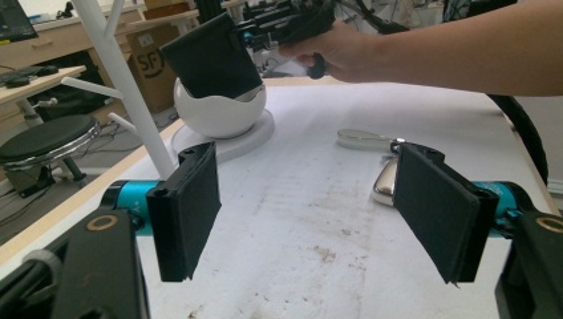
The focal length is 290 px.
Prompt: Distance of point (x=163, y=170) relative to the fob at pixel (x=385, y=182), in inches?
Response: Best guess: 9.7 inches.

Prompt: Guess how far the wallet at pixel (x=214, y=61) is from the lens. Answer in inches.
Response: That's 14.6 inches.

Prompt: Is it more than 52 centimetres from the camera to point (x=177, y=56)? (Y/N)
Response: N

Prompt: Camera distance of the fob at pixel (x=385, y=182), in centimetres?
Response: Maybe 28.9 centimetres.

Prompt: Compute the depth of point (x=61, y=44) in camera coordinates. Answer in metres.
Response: 1.939 metres, roughly.

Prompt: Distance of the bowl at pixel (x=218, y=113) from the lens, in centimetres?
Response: Approximately 38.1 centimetres.

